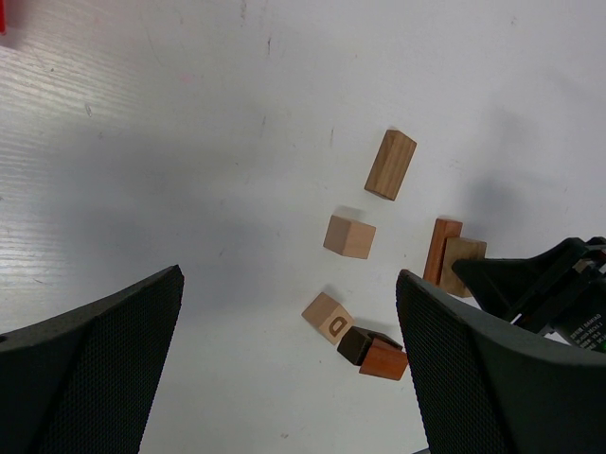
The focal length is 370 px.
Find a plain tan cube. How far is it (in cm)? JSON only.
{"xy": [350, 236], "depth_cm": 31.5}
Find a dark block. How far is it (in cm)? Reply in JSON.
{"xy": [354, 345], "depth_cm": 36.4}
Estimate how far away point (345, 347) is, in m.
0.374
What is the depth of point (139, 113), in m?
0.237
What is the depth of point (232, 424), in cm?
33.5
